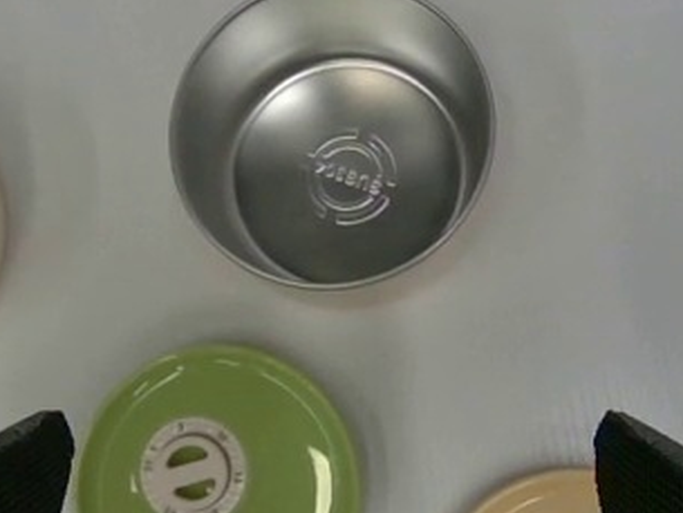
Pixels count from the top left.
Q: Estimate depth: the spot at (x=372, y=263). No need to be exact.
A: Around 14 inches
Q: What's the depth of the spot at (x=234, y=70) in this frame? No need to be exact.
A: Around 14 inches
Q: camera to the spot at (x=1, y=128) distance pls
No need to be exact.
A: Around 15 inches
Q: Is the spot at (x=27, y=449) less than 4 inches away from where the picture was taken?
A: No
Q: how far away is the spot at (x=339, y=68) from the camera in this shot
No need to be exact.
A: Around 14 inches
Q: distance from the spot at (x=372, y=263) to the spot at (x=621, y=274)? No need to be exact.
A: Around 4 inches
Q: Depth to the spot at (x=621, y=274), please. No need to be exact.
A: Around 14 inches
